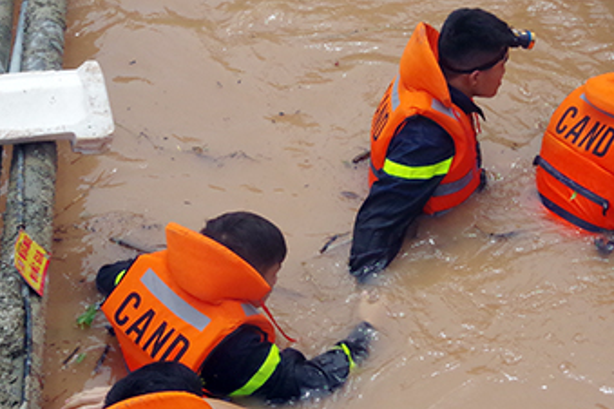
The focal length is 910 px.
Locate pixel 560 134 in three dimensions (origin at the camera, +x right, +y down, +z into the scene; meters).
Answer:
(1.19, -0.33, 4.22)

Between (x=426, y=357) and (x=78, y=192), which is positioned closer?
(x=426, y=357)

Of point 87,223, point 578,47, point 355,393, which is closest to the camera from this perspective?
point 355,393

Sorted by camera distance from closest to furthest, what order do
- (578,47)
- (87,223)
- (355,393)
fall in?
1. (355,393)
2. (87,223)
3. (578,47)

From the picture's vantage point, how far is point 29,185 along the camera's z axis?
4.04m

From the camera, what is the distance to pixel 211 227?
132 inches

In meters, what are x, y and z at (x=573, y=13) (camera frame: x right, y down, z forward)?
(1.69, -1.21, 5.76)

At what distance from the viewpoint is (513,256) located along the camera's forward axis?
4151 millimetres

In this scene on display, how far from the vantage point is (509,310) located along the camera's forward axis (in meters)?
3.87

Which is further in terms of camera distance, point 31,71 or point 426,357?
point 31,71

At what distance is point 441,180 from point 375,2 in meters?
2.25

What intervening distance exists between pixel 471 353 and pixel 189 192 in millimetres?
1745

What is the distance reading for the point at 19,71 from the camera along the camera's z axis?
4.89 meters

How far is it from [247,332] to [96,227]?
58.5 inches

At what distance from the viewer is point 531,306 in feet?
12.7

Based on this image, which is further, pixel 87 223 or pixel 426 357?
pixel 87 223

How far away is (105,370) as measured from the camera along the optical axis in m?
3.69

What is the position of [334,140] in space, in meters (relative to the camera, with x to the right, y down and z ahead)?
(0.15, -0.35, 5.00)

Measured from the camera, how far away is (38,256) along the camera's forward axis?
3725mm

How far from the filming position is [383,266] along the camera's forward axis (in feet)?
13.4

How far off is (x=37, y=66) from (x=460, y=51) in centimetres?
225

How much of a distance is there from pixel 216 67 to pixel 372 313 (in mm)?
2242

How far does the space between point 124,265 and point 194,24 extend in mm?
2486
